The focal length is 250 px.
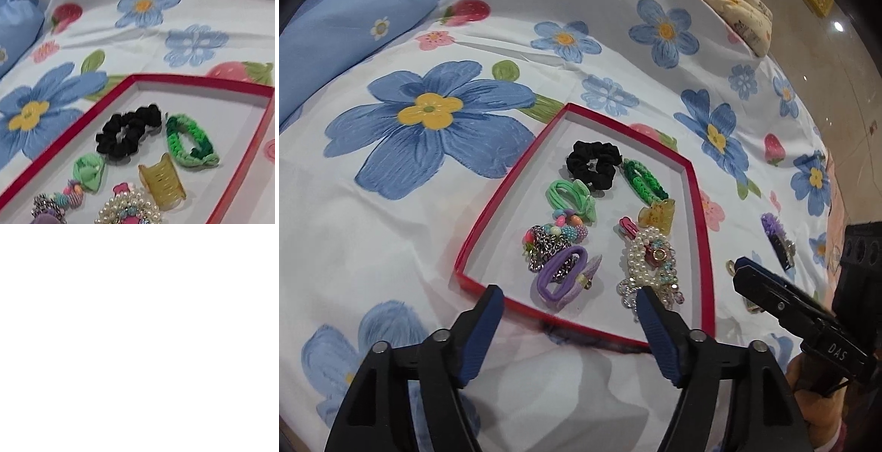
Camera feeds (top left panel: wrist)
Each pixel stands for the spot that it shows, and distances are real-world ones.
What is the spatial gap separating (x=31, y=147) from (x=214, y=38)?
327 mm

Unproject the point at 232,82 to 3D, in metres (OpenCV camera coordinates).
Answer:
(0.111, -0.038, 0.278)

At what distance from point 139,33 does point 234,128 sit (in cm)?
29.4

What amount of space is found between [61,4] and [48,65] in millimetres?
212

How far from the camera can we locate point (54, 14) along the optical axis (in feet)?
2.11

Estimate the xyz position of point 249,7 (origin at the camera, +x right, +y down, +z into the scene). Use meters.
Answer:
(0.205, -0.201, 0.400)

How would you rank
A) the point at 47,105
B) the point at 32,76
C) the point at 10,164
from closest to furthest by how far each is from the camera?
the point at 10,164, the point at 47,105, the point at 32,76

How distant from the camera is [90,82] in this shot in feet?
1.36

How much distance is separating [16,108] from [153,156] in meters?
0.32

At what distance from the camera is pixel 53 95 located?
0.43m

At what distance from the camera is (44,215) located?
0.20 metres

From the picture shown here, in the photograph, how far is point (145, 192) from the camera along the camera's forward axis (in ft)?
0.70

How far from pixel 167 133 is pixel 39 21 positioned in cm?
58.2

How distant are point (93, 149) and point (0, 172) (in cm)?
14.0

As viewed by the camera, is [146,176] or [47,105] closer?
[146,176]

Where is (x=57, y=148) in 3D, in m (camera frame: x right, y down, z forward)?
(-0.098, 0.043, 0.293)

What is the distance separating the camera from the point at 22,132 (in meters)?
0.38

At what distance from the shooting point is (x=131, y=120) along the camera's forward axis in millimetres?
283

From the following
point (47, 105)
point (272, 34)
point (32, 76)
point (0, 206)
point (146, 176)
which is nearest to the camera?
point (146, 176)

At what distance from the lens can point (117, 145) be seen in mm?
263

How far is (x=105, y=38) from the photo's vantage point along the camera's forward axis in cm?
50.7

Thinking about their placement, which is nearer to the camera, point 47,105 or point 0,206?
point 0,206
